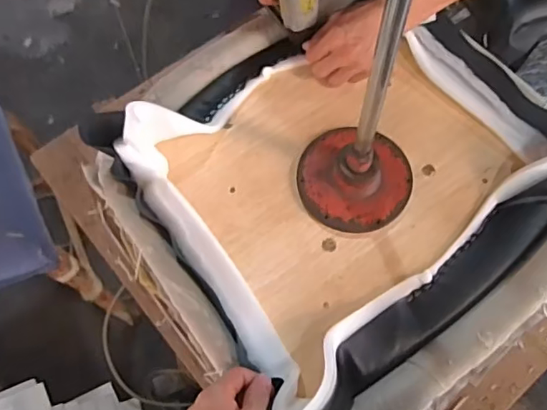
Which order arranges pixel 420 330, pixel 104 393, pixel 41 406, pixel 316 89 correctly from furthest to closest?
pixel 104 393 → pixel 41 406 → pixel 316 89 → pixel 420 330

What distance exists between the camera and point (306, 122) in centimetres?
73.0

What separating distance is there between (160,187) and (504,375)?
48.0cm

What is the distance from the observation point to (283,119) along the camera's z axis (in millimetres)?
735

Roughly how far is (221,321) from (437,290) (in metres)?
0.26

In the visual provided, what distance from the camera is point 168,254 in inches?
25.54

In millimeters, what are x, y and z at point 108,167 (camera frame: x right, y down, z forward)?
(-205, -46, 696)

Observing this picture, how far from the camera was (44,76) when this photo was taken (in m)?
2.19

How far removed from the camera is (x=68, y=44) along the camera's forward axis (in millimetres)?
2228

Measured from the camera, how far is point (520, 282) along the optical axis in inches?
24.65

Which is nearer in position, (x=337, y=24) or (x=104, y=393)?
(x=337, y=24)

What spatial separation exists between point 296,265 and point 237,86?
0.27 m

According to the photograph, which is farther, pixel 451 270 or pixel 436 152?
pixel 436 152

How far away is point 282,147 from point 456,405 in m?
0.39

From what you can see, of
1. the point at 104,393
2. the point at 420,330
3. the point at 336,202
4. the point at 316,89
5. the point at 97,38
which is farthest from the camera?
the point at 97,38

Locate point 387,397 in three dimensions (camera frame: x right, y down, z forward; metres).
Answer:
(0.124, 0.208, 0.570)

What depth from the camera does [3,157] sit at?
1.15 meters

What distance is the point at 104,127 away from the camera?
0.66 m

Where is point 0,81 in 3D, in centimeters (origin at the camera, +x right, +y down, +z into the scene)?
(-104.5, -47.4, 218.2)

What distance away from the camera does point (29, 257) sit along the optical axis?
1.15 m

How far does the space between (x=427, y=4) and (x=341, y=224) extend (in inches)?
12.77

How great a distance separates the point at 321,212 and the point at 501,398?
12.31 inches

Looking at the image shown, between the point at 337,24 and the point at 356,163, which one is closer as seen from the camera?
the point at 356,163
